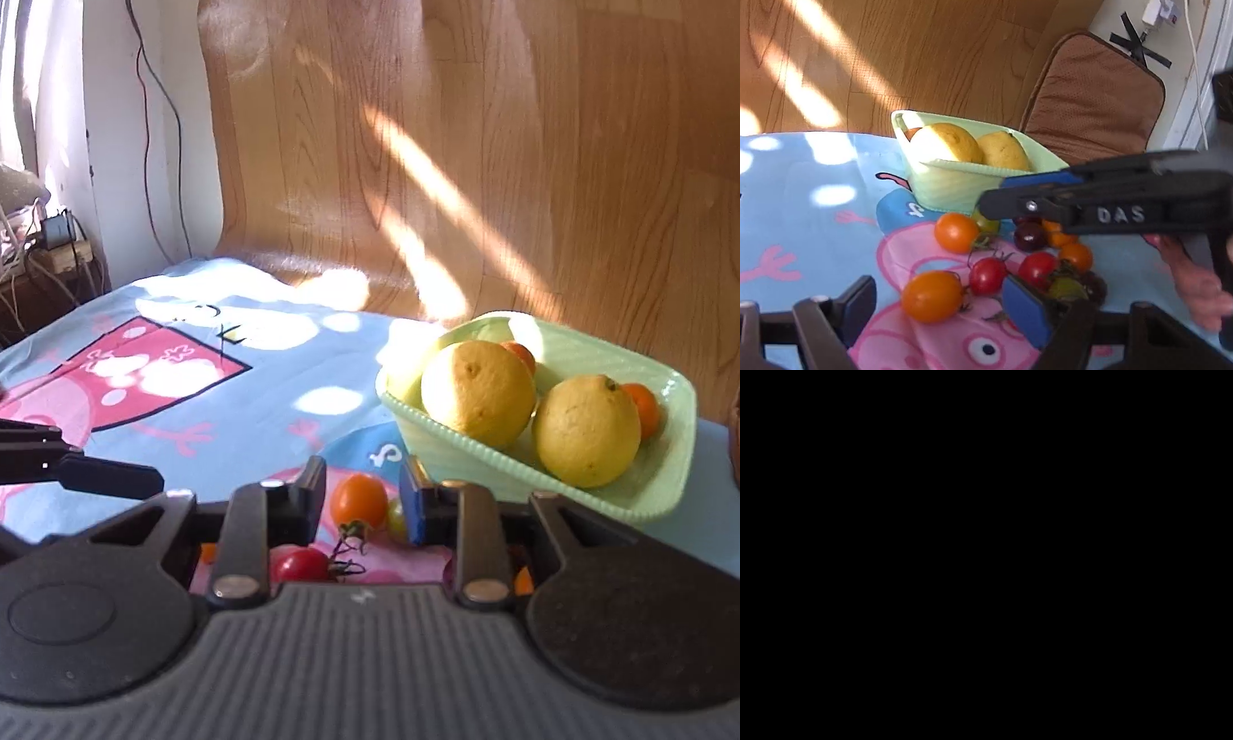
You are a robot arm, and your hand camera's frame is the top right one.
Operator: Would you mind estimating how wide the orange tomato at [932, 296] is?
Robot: 3.7 cm wide.
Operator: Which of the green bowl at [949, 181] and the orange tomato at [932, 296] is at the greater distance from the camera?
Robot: I think the green bowl.
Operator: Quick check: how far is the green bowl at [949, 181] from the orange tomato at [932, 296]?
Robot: The distance is about 12.0 cm.
